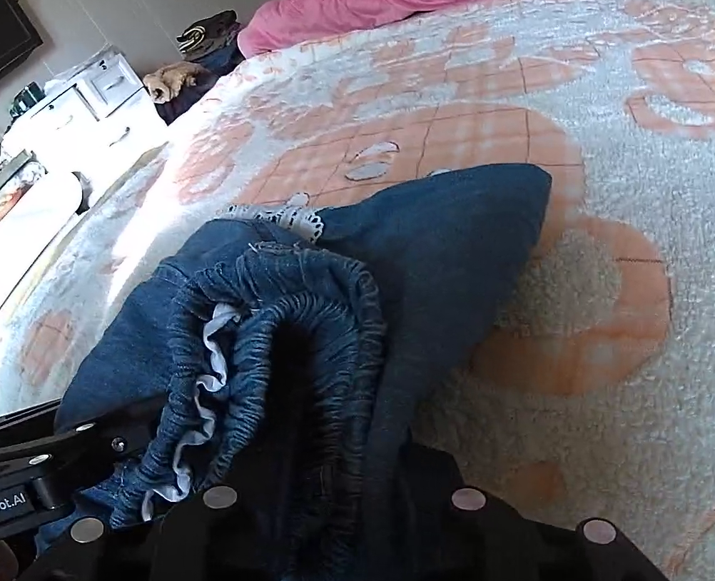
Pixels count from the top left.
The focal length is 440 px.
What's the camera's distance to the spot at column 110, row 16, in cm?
Approximately 165.3 cm.

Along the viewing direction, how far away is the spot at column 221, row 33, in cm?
202.7 cm or so.

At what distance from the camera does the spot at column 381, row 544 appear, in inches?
That's 3.7 in.

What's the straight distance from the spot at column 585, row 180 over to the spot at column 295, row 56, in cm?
It comes to 64.5 cm.

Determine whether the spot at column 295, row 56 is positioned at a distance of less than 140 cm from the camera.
yep

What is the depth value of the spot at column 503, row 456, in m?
It's roughly 0.128 m from the lens.

